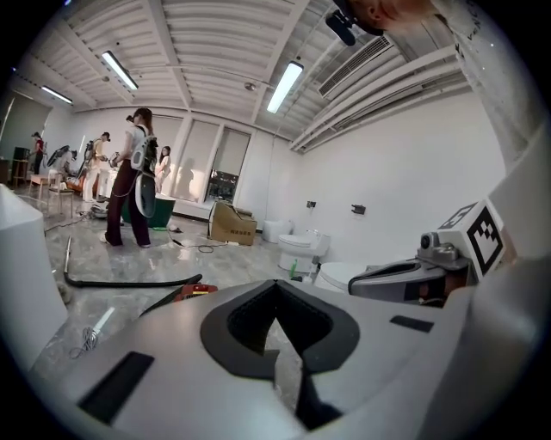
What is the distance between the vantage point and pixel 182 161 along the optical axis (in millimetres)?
2757

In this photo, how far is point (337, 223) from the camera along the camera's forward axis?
1.90 m

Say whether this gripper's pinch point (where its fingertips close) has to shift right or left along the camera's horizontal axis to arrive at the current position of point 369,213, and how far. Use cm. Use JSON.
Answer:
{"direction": "right", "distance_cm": 119.3}

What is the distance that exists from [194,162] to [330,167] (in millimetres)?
3191

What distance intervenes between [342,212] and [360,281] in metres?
1.98

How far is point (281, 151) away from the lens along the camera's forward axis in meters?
3.34

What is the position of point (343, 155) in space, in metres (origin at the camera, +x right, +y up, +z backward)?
(1.212, 1.101, -2.007)

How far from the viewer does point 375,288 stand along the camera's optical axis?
0.10m

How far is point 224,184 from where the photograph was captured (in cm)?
322.2

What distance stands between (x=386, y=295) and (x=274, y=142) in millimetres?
3829

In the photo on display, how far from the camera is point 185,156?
276.5 centimetres

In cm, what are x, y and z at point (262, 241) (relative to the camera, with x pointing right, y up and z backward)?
(-26.6, -50.4, -281.2)

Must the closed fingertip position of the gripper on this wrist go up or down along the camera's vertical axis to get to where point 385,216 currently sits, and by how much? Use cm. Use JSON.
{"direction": "up", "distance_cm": 7.7}

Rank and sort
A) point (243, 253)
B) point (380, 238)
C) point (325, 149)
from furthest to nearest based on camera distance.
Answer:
point (325, 149), point (243, 253), point (380, 238)

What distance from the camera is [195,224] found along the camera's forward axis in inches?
102.86

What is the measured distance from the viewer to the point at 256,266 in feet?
5.30

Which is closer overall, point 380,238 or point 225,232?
point 380,238

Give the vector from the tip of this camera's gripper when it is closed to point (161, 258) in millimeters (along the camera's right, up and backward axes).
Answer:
(-1218, -379, -993)

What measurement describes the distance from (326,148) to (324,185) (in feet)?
2.89

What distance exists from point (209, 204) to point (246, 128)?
2236 millimetres

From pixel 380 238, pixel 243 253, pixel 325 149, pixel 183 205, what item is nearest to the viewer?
pixel 380 238

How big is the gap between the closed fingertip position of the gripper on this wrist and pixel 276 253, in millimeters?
2293

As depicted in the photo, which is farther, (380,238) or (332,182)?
(332,182)

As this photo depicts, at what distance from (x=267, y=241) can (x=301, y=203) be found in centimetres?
117.9

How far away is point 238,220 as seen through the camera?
7.166ft

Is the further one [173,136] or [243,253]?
[173,136]

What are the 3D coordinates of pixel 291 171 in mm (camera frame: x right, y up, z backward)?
(475, 1300, -3461)
